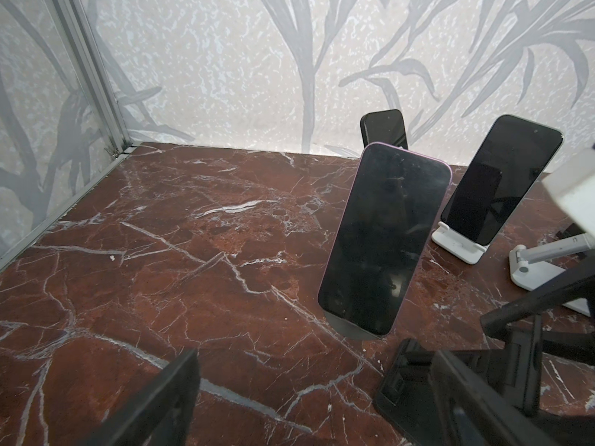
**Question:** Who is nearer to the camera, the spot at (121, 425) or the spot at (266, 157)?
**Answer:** spot at (121, 425)

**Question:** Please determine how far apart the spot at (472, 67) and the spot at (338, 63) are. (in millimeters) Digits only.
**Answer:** 265

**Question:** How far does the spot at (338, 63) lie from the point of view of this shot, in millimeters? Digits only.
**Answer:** 468

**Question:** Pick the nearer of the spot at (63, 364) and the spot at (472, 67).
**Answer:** spot at (63, 364)

